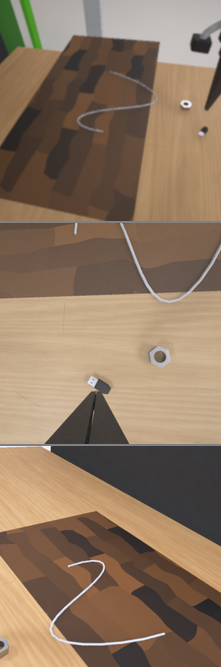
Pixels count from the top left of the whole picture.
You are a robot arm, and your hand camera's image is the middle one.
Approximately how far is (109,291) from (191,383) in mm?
179

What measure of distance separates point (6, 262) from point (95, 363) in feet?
0.795

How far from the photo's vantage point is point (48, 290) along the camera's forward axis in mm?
227

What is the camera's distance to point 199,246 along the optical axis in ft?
0.713

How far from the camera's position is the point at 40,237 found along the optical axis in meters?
0.238

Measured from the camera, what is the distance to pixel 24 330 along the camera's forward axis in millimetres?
224

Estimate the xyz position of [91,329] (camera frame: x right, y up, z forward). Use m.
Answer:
(-0.030, 0.006, 0.216)

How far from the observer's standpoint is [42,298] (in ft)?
0.745

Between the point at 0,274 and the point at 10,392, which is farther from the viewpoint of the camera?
the point at 0,274

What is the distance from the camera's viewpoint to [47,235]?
23.8cm

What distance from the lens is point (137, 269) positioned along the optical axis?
0.723 feet

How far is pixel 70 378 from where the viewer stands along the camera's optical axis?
21.1 centimetres

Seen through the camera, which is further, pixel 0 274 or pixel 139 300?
pixel 0 274

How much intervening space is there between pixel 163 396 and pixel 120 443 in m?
0.154

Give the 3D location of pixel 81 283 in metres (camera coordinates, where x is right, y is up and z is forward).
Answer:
(-0.048, 0.083, 0.225)

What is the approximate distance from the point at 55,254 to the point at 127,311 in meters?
0.159
